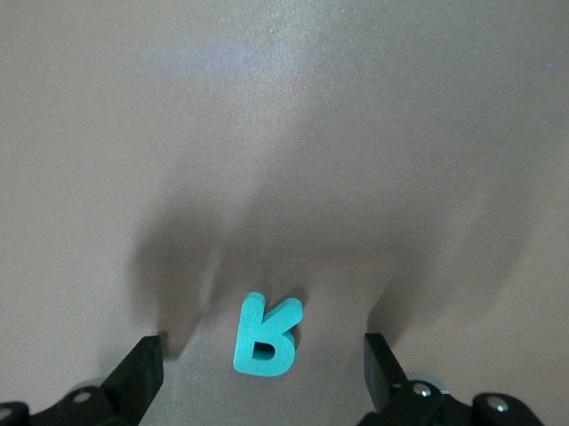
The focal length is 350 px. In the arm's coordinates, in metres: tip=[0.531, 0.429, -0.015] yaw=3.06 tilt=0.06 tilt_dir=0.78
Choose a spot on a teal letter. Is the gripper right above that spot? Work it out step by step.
Teal letter: pixel (269, 330)
Spot straight below the gripper: (263, 339)
Gap right in the picture ≈ 0.004 m
Gap up in the picture ≈ 0.014 m
Picture right, in the arm's axes = (cos(yaw), sin(yaw)) = (cos(3.06), sin(3.06)) = (-0.997, 0.082)
Picture up, in the arm's axes = (-sin(yaw), cos(yaw)) = (-0.082, -0.997)
Move = gap right × picture right + gap up × picture up = 0.004 × (-0.997, 0.082) + 0.014 × (-0.082, -0.997) = (-0.005, -0.014) m
Goal = tip + move = (0.531, 0.429) + (-0.005, -0.014) = (0.526, 0.415) m
Length of the move = √((-0.005)² + (-0.014)²) = 0.015 m
Lined up (within 0.02 m)? 0.015 < 0.02, so yes
